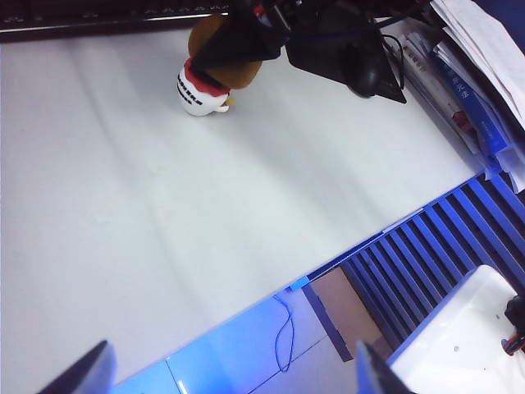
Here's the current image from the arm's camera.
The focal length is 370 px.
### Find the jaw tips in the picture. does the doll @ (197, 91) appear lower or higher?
higher

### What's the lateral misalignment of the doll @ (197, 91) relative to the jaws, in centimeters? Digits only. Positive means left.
+6.5

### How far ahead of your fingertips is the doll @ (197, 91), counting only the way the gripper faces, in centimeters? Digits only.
30.8

